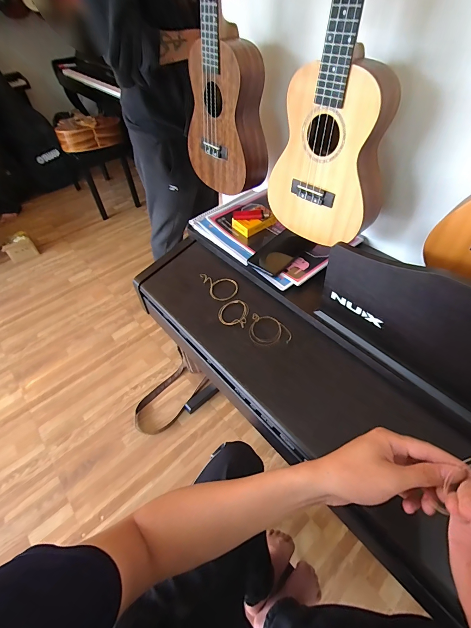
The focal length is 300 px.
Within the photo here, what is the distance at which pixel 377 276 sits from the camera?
44.3 cm

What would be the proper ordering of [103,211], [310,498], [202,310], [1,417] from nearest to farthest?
[310,498]
[202,310]
[1,417]
[103,211]

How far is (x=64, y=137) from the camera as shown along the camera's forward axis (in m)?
1.92

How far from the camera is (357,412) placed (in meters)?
0.46

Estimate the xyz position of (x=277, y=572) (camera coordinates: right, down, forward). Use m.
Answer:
(0.110, 0.682, 0.802)

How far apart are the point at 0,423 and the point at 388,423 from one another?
1475 mm

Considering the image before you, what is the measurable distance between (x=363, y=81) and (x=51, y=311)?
1.78 meters

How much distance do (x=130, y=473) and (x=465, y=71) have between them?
1364mm

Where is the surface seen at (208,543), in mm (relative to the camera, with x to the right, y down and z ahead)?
(-30, 254, 336)

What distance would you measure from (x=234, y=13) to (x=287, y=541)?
129.3 centimetres

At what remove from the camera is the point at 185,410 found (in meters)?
1.26

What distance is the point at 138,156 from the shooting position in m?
1.13

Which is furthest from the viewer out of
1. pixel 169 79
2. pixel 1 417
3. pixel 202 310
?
pixel 1 417

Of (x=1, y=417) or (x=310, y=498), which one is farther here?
(x=1, y=417)

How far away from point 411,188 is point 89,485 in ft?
4.33

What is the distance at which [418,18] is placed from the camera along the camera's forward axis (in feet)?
1.41

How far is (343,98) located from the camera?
430mm

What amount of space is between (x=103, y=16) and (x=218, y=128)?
481mm

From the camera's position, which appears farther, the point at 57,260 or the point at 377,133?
the point at 57,260

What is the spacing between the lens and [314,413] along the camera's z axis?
47.4 cm

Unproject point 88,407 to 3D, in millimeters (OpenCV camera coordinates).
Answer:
(-634, 402, 1307)

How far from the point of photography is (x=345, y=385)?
48.2cm

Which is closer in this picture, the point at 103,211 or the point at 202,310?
the point at 202,310
